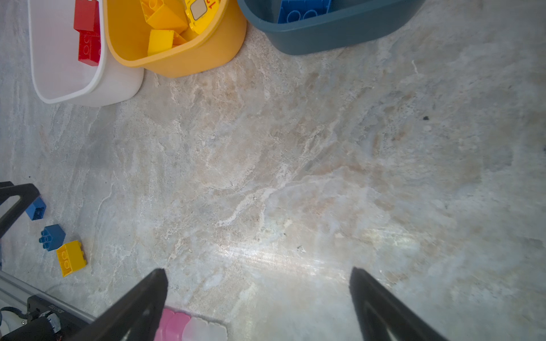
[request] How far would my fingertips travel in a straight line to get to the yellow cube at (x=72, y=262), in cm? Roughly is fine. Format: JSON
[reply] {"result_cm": 41}
